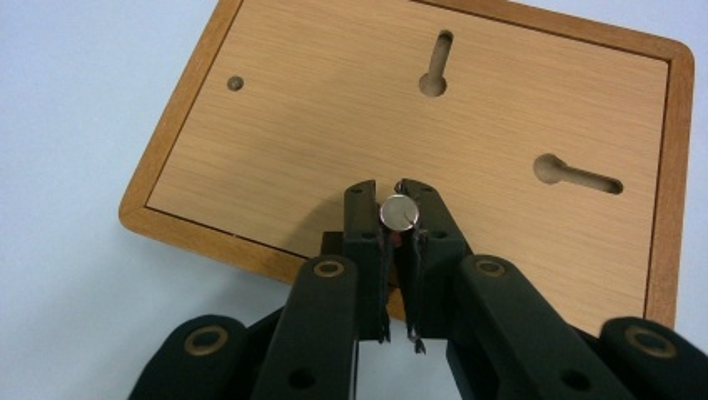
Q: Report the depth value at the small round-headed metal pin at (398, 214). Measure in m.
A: 0.089 metres
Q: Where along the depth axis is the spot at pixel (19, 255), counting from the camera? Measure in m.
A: 0.138 metres
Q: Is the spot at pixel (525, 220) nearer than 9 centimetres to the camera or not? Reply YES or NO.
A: NO
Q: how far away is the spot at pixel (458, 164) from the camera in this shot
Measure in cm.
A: 13.4 centimetres
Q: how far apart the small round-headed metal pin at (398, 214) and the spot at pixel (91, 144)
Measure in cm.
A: 13.8 centimetres
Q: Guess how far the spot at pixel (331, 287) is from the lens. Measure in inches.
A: 2.6 inches
